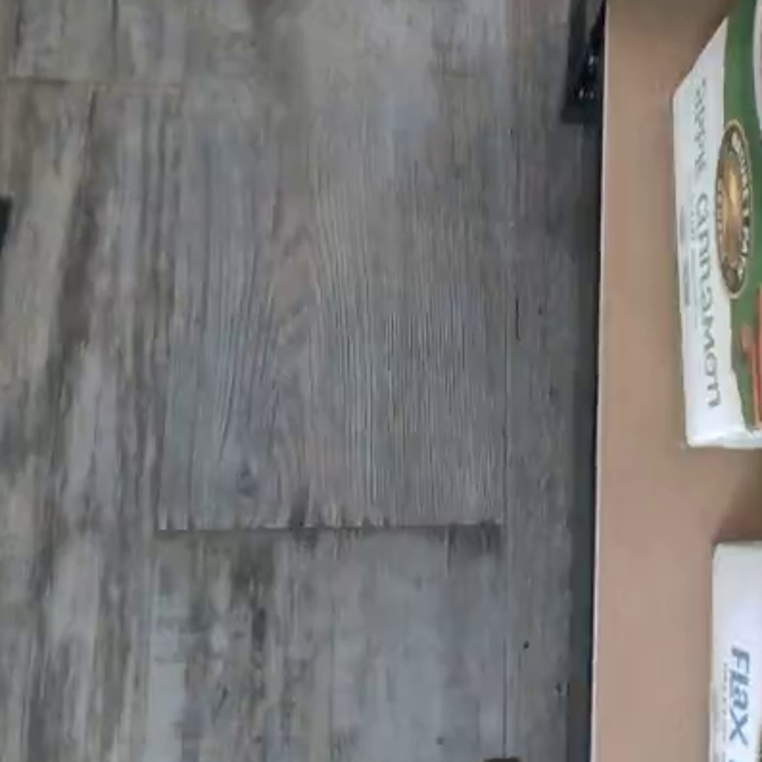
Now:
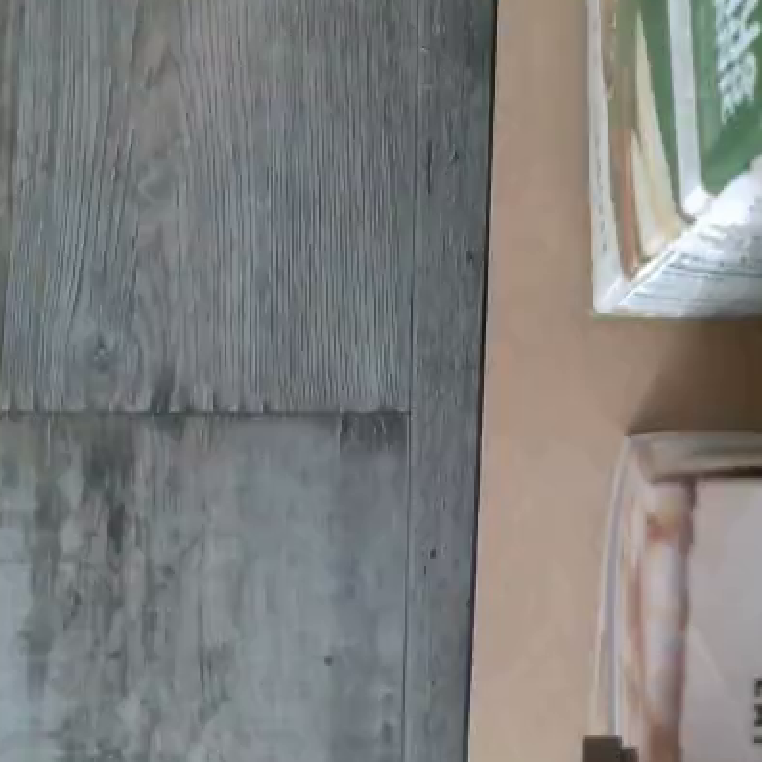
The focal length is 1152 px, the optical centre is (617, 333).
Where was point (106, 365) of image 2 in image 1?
[250, 489]
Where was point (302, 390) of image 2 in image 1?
[415, 507]
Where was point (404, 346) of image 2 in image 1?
[498, 468]
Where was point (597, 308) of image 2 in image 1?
[691, 441]
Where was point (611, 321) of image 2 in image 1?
[698, 450]
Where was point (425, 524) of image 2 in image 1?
[518, 620]
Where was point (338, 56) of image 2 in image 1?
[442, 229]
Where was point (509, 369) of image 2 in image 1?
[617, 492]
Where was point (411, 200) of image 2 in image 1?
[503, 346]
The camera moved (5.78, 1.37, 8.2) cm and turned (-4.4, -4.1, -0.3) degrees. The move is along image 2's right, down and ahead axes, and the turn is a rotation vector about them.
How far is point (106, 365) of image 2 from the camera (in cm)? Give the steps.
Same point in image 1: (250, 489)
Lens distortion: small
Without the rotation = (250, 489) rotated by (4.4, 4.1, 0.3) degrees = (341, 396)
Disparity in x = 341 − 106 = 235 px
Pixels from centre = 341 − 617 = -276 px
Depth = (focal length × move right − pixels from centre × move ahead) / disparity = (1152 × 5.78 − (-276) × 8.2) / 235 = (6658.56 − (-2263.2)) / 235 = 8921.76 / 235 = 38.0 cm
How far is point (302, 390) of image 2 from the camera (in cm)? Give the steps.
Same point in image 1: (415, 507)
Lens distortion: small
Without the rotation = (415, 507) rotated by (4.4, 4.1, 0.3) degrees = (500, 415)
Disparity in x = 500 − 302 = 198 px
Pixels from centre = 500 − 617 = -117 px
Depth = (focal length × move right − pixels from centre × move ahead) / disparity = (1152 × 5.78 − (-117) × 8.2) / 198 = (6658.56 − (-959.4)) / 198 = 7617.96 / 198 = 38.5 cm
